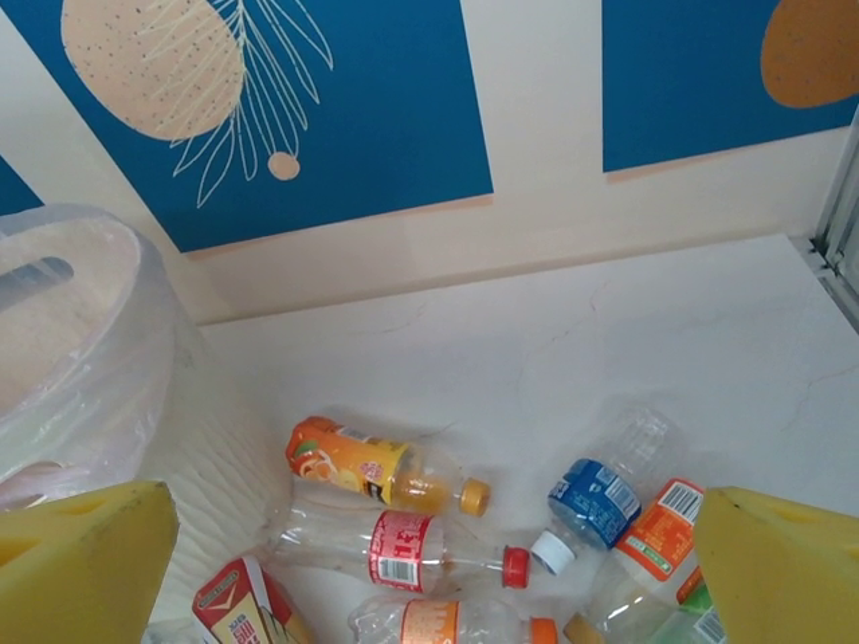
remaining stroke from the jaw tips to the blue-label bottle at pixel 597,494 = 0.241 metres.
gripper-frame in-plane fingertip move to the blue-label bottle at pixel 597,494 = Right 0.131 metres, down 0.235 metres.
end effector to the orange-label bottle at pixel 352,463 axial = 0.313 metres.
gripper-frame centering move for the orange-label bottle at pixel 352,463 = Left 0.075 metres, down 0.269 metres.
